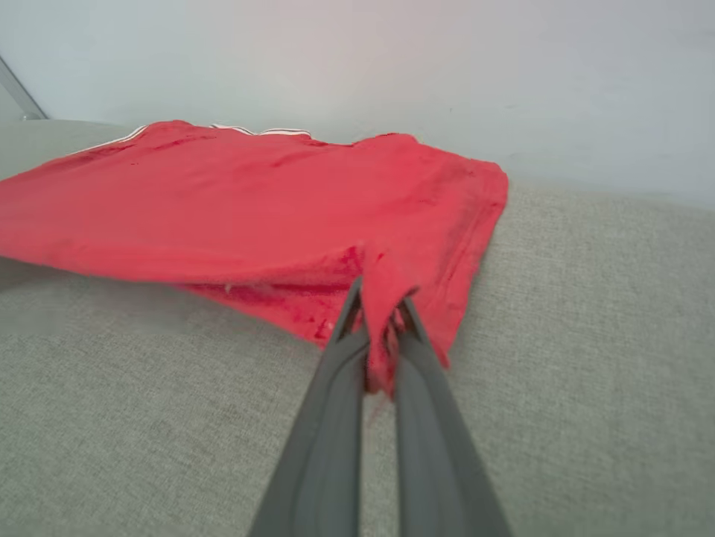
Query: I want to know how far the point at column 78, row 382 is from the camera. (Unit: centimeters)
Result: 20.0 centimeters
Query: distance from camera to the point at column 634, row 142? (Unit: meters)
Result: 0.391 meters
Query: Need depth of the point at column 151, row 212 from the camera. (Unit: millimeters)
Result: 265 millimeters
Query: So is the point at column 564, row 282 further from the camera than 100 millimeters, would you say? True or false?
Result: true
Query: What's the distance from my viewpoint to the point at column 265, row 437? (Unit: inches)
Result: 6.7 inches
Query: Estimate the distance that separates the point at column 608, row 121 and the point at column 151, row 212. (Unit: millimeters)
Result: 457 millimeters
